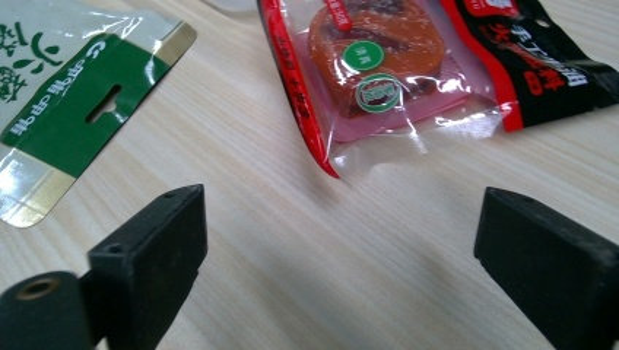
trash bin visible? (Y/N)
N

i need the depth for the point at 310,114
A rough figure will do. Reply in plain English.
12 centimetres.

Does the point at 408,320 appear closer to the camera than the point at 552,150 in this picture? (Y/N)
Y

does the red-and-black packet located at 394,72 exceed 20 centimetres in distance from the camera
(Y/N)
N

